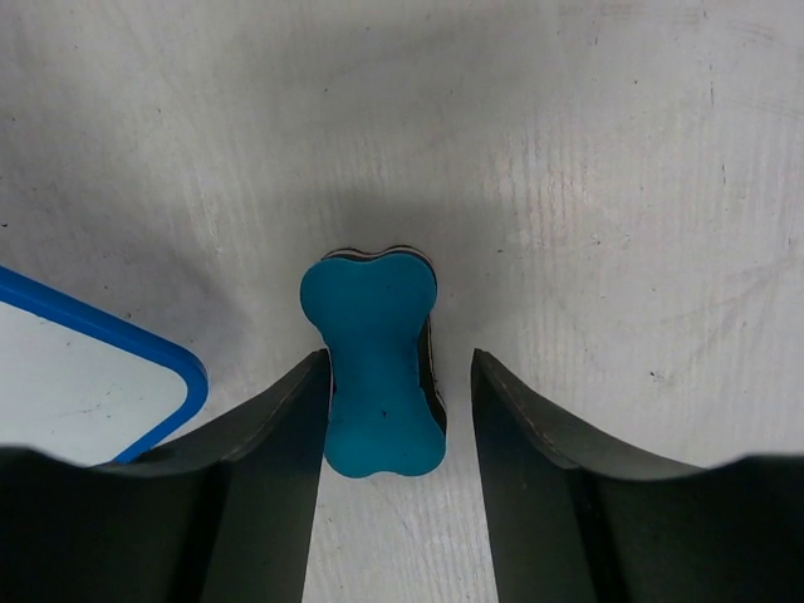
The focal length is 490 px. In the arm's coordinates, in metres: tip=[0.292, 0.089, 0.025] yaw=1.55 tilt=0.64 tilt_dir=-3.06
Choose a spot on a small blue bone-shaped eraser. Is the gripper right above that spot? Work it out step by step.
Small blue bone-shaped eraser: pixel (369, 304)
Going straight down, the gripper lands at: (398, 366)
Offset right in the picture ≈ -0.008 m
Offset up in the picture ≈ 0.021 m
Picture right, in the arm's axes = (cos(yaw), sin(yaw)) = (cos(1.55), sin(1.55)) = (0.021, 1.000)
Picture up, in the arm's axes = (-sin(yaw), cos(yaw)) = (-1.000, 0.021)
Move = offset right × picture right + offset up × picture up = -0.008 × (0.021, 1.000) + 0.021 × (-1.000, 0.021) = (-0.021, -0.008) m
New position = tip + move = (0.292, 0.089) + (-0.021, -0.008) = (0.271, 0.081) m
Length of the move = √((-0.021)² + (-0.008)²) = 0.022 m
Lined up (within 0.02 m)? 0.022 ≥ 0.02, so no
